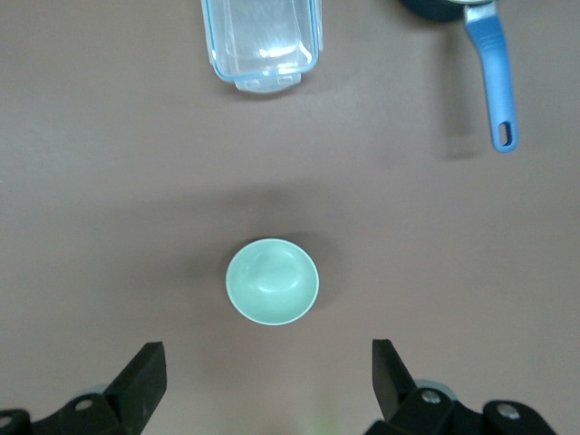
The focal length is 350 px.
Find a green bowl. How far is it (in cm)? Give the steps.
Pixel: (270, 276)
Endpoints: (226, 281), (318, 281)
Span in the image = 318 - 226 = 92 px
Actual span ~ 13.9 cm
Distance from the camera = focal length * actual span / span in the image = 350 * 13.9 / 92 = 52.9 cm
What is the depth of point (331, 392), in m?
0.599
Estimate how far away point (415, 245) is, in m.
0.535
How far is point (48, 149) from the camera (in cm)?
51.1
